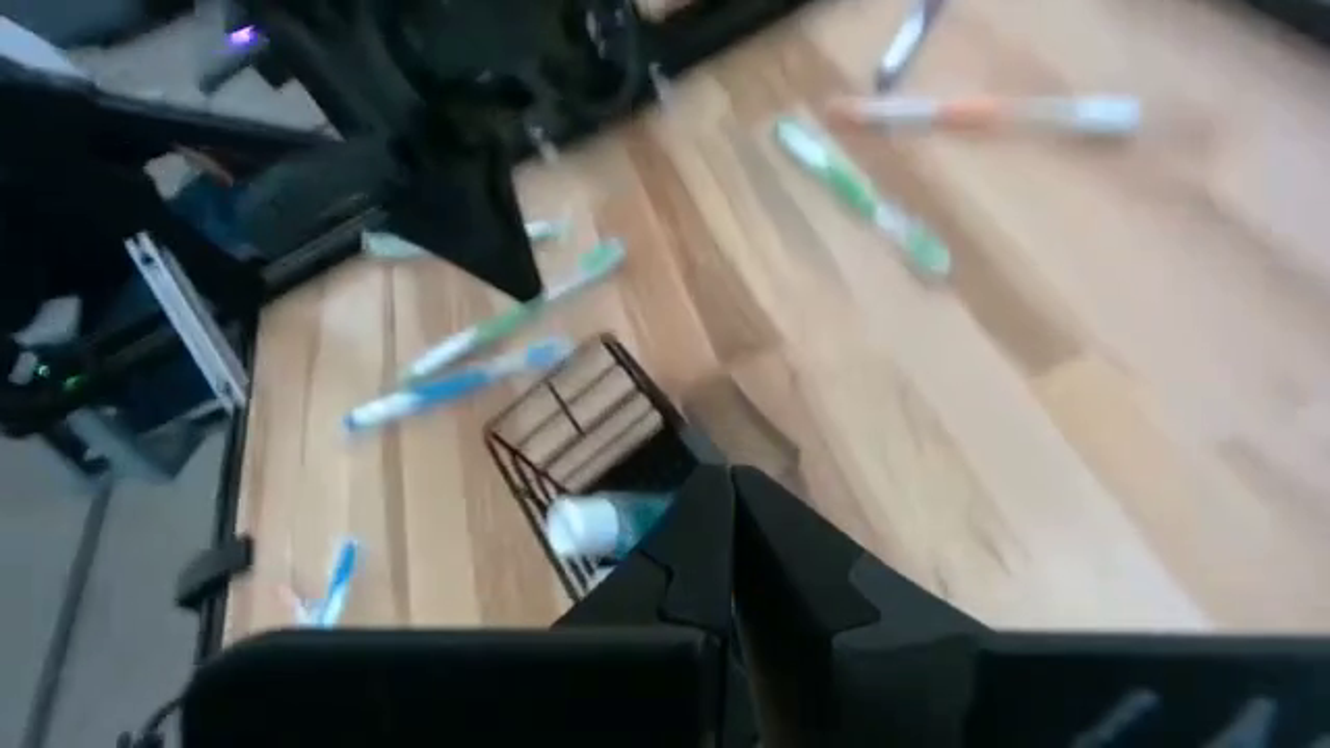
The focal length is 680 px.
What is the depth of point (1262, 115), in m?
0.351
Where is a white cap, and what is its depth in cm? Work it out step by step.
Pixel: (578, 520)
Edge pixels: (547, 528), (618, 528)
Apparent size = 618 - 547 = 71 px
Physical size ≈ 2.8 cm
Distance from the camera = focal length · physical size / apparent size = 680 · 2.8 / 71 = 26.8 cm
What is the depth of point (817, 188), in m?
0.440
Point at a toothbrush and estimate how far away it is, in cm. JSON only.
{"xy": [811, 146], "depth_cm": 45.5}
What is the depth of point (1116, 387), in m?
0.310
